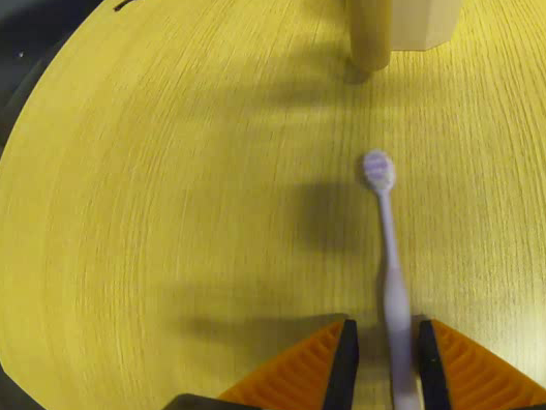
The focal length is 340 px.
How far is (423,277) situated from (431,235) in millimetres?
24

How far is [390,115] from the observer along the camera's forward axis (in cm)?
17.2

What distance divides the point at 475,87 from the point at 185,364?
0.837 feet

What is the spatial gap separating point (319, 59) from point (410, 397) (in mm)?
230

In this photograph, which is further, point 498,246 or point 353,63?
point 353,63

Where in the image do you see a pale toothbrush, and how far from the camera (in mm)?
[393, 295], 137 mm

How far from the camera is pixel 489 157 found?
0.145m

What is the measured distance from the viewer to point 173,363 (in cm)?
17.3

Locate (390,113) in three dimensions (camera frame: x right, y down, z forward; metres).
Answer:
(0.064, -0.060, 0.173)

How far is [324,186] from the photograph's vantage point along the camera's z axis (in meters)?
0.172

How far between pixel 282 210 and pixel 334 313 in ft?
0.213

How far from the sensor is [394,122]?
170 mm

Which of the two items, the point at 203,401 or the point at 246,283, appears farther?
the point at 246,283

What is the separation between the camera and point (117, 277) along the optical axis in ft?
0.669

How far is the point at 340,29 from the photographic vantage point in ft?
0.680

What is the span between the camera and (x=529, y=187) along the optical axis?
0.132m

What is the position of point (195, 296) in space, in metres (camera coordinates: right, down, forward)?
(-0.047, 0.057, 0.179)

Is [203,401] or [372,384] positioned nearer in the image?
[203,401]
